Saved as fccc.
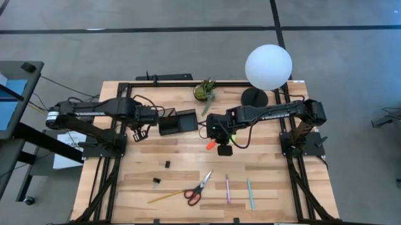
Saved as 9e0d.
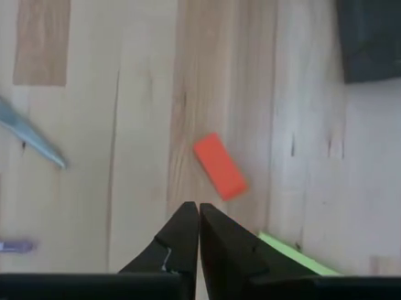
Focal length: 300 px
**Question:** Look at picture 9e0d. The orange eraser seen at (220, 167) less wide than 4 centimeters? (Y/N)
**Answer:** Y

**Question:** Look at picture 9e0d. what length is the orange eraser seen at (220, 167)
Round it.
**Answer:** 5 centimeters

